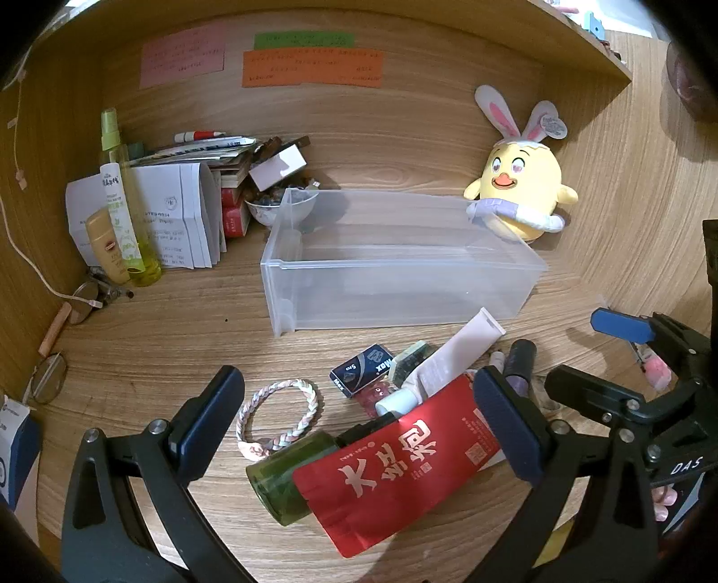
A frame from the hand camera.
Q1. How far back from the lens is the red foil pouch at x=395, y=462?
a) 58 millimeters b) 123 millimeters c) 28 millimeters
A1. b) 123 millimeters

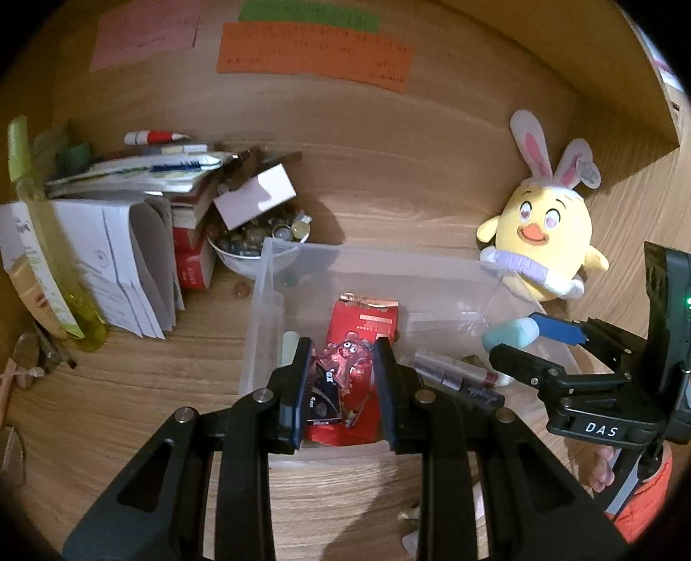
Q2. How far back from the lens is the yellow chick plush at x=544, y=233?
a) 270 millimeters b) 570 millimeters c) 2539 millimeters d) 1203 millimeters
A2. a) 270 millimeters

